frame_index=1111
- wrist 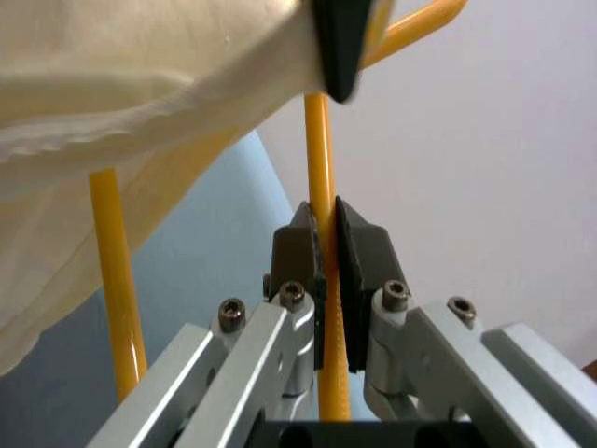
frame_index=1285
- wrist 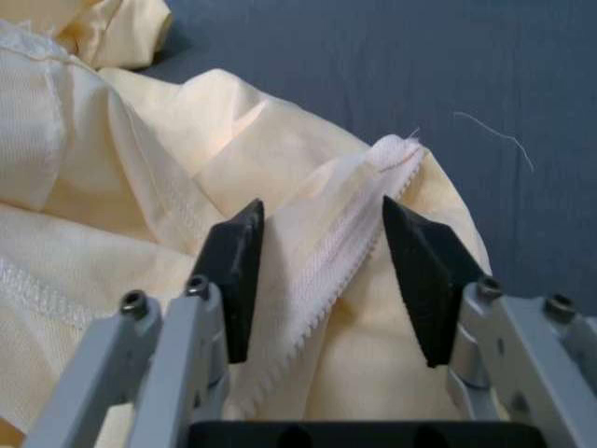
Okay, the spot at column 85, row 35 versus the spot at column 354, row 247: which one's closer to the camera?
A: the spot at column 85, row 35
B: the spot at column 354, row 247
B
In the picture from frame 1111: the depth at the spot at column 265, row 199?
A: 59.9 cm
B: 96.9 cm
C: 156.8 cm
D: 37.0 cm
A
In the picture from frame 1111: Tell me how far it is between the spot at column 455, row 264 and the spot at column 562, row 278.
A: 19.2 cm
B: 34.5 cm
A
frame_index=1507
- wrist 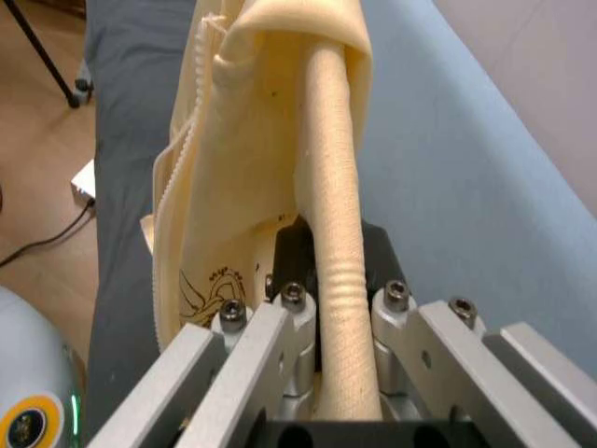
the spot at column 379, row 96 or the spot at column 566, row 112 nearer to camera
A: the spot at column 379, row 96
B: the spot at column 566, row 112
B
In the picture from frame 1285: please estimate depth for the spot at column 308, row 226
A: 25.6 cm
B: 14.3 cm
B
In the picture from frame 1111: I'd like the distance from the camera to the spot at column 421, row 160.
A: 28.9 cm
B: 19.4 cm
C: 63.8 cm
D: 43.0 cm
C
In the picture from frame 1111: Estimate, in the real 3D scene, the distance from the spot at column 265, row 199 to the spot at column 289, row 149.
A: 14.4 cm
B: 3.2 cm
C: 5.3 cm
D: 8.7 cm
A
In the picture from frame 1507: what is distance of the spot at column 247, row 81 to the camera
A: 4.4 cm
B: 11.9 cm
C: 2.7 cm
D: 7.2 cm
B
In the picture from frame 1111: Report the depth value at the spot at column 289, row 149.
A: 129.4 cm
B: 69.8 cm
B
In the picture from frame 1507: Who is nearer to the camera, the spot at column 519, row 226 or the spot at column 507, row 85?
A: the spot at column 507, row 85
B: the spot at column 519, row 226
B
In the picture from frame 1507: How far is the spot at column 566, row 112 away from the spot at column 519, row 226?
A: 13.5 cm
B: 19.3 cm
B
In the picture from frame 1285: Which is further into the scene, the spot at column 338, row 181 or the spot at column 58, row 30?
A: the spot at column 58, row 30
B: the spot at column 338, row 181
A
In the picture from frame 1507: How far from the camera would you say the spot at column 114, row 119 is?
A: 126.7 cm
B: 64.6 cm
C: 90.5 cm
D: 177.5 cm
B
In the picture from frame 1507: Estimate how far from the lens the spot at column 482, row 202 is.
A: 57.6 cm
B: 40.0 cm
A
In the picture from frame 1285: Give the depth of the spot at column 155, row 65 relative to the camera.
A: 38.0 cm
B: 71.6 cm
A
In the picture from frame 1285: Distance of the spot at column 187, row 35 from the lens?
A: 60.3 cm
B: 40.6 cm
B
